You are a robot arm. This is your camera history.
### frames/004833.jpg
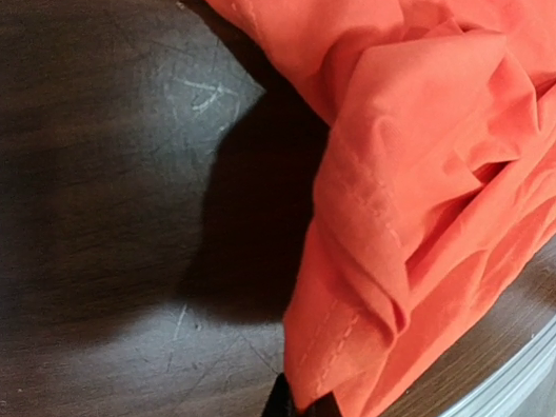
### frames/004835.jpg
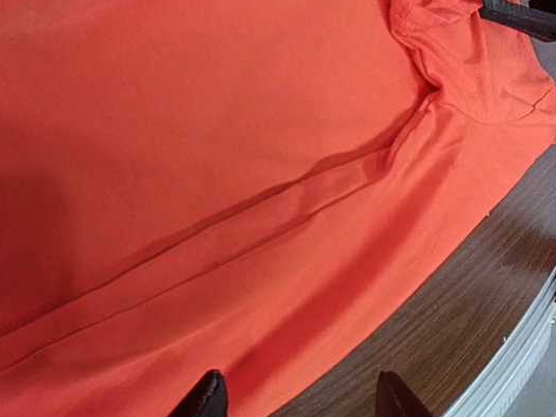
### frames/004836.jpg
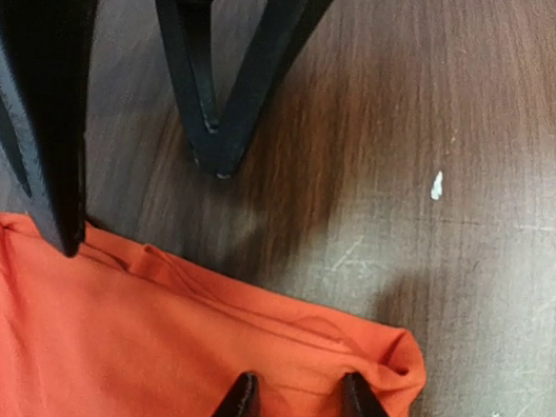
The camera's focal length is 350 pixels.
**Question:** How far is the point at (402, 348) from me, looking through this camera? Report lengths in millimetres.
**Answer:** 93 mm

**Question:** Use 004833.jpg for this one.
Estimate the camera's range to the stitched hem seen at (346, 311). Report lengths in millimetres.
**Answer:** 80 mm

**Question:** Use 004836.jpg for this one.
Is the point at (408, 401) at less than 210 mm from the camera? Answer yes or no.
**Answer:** Yes

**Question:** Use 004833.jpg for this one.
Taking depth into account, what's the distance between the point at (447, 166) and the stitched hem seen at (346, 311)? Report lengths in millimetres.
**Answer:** 113 mm

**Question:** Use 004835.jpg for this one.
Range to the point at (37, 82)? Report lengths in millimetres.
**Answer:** 100 mm

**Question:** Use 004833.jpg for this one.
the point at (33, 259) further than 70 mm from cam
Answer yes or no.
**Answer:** Yes

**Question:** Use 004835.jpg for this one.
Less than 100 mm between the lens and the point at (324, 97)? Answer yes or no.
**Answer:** No

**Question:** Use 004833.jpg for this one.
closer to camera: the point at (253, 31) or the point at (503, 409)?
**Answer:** The point at (253, 31)

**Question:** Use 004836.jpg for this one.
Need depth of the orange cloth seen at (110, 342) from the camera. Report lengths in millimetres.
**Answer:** 103 mm

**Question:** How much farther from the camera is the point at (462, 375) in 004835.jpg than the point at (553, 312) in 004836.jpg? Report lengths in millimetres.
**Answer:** 170 mm

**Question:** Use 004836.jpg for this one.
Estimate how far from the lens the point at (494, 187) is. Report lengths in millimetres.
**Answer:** 101 mm

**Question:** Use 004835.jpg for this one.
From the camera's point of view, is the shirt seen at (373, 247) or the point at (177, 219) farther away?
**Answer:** The shirt seen at (373, 247)

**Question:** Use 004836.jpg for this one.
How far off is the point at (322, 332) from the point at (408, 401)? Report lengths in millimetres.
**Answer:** 33 mm

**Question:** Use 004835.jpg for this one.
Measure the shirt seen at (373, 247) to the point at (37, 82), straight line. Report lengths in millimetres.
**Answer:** 165 mm

